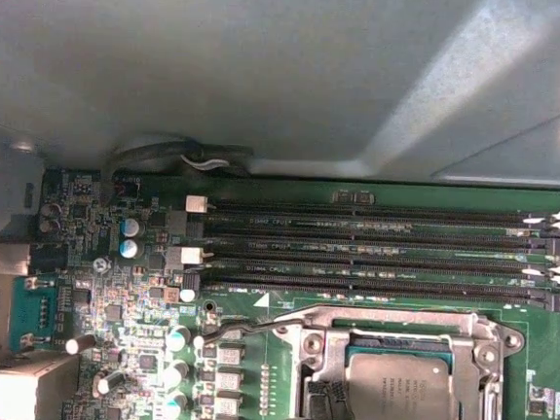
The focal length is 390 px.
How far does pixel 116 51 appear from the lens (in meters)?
0.067

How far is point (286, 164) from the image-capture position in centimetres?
15.9

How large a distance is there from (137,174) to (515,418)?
190 millimetres

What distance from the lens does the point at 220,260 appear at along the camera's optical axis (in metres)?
0.163

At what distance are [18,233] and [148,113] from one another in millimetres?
97

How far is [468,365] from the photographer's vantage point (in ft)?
0.498

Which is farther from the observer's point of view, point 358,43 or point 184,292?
point 184,292

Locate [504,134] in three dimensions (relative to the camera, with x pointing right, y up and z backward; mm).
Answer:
(55, 18, -95)

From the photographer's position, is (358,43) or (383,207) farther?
(383,207)

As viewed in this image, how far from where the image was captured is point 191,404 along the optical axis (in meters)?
0.163

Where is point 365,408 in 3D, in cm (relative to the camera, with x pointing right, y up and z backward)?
(3.4, -7.9, -15.2)

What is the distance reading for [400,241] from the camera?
0.530ft

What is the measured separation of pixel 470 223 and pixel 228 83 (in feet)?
0.407

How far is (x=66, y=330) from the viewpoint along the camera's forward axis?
0.548ft

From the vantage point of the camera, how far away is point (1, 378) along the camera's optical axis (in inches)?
5.41

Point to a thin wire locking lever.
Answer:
(240,327)

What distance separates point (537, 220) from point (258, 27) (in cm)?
14.6

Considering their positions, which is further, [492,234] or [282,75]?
[492,234]
